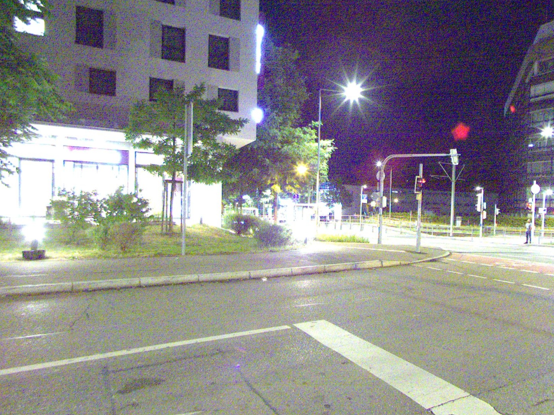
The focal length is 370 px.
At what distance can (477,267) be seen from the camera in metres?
9.95

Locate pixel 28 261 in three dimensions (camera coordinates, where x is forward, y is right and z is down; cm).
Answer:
(773, -494, 104)

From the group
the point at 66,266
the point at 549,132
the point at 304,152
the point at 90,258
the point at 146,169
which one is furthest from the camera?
the point at 549,132

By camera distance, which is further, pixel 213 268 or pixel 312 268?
pixel 312 268

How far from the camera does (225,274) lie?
7.81m

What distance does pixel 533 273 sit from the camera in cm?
933

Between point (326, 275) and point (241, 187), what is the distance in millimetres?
34986

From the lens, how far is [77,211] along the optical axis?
36.5ft

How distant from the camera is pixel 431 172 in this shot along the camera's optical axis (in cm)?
3649

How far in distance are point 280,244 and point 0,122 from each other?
818 cm

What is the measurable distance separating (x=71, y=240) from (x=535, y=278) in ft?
40.4

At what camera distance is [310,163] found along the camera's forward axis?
32.1 meters

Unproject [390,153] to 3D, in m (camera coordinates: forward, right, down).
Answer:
(22.21, 6.84, -3.12)

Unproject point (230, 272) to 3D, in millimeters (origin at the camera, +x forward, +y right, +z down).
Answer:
(7815, -956, 1305)

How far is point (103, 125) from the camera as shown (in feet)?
55.4

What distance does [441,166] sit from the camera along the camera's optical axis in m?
37.1

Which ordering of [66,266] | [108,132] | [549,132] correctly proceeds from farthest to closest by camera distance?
[549,132]
[108,132]
[66,266]

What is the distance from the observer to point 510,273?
9145 millimetres

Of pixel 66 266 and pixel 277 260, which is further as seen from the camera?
pixel 277 260

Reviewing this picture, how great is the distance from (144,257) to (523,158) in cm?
6410

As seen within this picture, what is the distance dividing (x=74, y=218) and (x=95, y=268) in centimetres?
430

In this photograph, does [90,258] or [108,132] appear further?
[108,132]

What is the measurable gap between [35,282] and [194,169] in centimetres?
770
